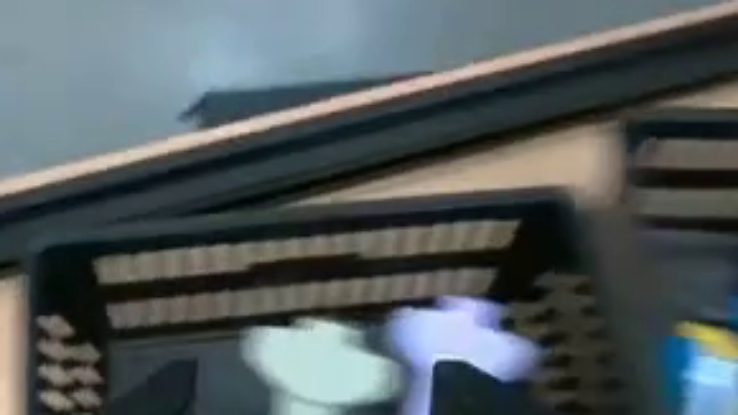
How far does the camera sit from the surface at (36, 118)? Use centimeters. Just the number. 120.1
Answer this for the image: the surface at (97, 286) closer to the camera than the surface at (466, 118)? Yes.
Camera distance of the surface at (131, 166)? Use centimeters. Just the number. 26.4
